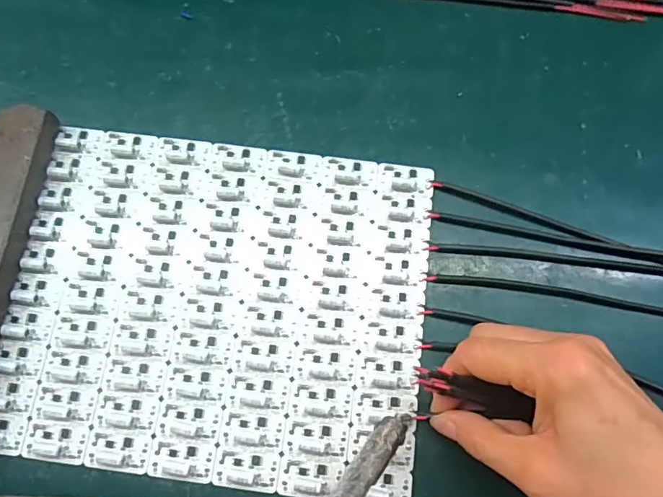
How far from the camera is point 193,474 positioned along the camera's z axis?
0.257 metres

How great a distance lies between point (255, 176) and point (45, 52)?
17.4cm

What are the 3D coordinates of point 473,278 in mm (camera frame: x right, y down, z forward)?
(83, 19, 299)

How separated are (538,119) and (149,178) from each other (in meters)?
0.251

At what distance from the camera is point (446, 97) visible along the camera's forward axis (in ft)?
1.109

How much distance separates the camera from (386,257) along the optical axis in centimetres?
29.9

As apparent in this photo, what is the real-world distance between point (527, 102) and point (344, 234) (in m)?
0.152

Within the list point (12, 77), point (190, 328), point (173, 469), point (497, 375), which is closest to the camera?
point (497, 375)

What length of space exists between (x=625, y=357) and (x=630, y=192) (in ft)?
0.338

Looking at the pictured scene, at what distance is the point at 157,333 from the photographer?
0.917 ft

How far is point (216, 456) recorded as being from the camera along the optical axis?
26.1 centimetres

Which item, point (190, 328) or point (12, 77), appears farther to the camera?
point (12, 77)

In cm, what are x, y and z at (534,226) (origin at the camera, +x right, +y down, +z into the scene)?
(12.2, -1.2, 31.1)

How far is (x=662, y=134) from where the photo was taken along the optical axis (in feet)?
1.092

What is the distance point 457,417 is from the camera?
253 mm

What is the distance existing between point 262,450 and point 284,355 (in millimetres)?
52

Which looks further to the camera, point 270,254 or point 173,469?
point 270,254

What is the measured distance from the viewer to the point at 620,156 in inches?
12.91

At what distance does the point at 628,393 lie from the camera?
204mm

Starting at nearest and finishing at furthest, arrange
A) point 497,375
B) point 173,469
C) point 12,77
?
1. point 497,375
2. point 173,469
3. point 12,77

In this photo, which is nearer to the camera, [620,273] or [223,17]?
[620,273]

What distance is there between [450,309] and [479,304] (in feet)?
0.056

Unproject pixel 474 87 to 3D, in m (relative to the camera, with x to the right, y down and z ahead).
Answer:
(0.093, -0.105, 0.340)
